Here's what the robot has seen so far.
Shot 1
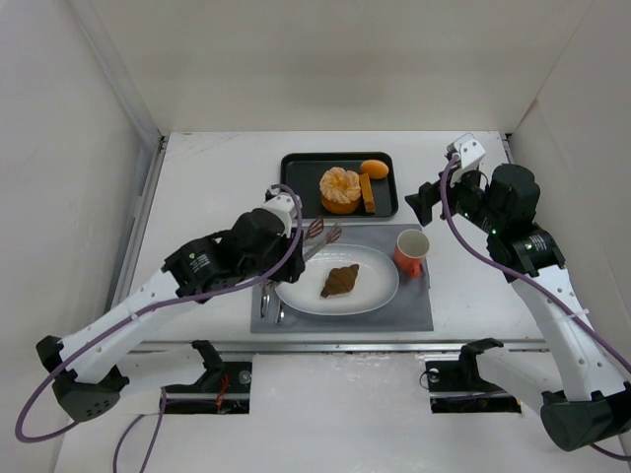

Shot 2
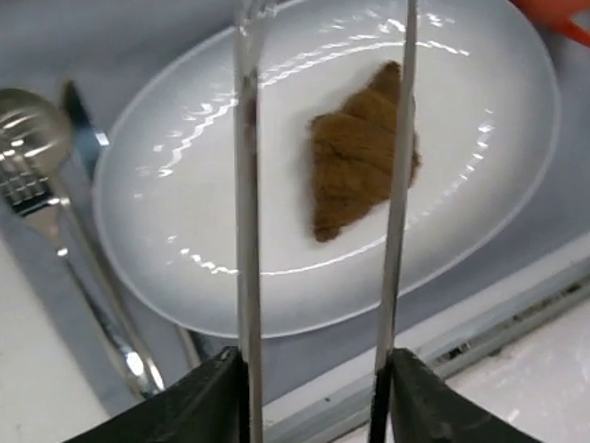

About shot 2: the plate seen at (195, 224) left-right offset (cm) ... 8 left
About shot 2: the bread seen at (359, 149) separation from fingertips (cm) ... 22
